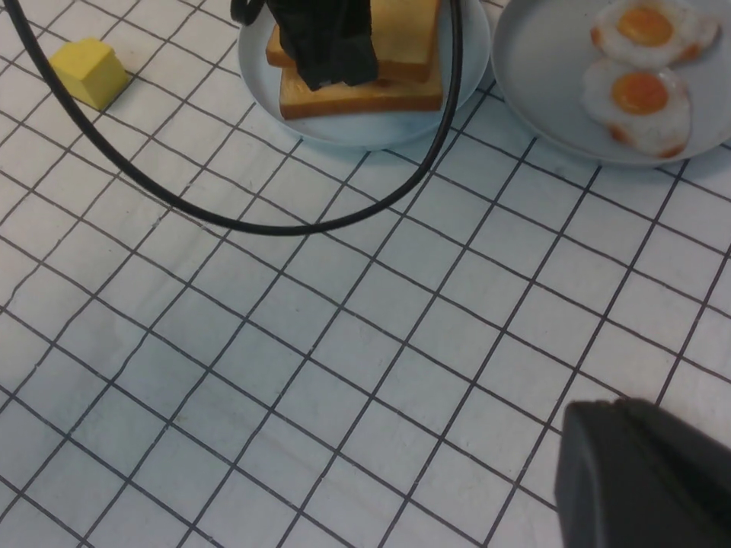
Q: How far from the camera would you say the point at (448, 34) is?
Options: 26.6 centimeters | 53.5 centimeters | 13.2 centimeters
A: 53.5 centimeters
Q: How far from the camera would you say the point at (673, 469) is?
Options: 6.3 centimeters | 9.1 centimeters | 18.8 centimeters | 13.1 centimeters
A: 9.1 centimeters
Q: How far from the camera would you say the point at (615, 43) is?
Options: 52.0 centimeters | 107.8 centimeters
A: 52.0 centimeters
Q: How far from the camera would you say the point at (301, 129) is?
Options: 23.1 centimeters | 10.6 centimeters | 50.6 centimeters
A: 50.6 centimeters
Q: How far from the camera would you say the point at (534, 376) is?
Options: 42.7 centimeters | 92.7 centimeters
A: 42.7 centimeters
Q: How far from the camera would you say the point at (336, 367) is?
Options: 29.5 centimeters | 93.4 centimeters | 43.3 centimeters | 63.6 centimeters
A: 43.3 centimeters
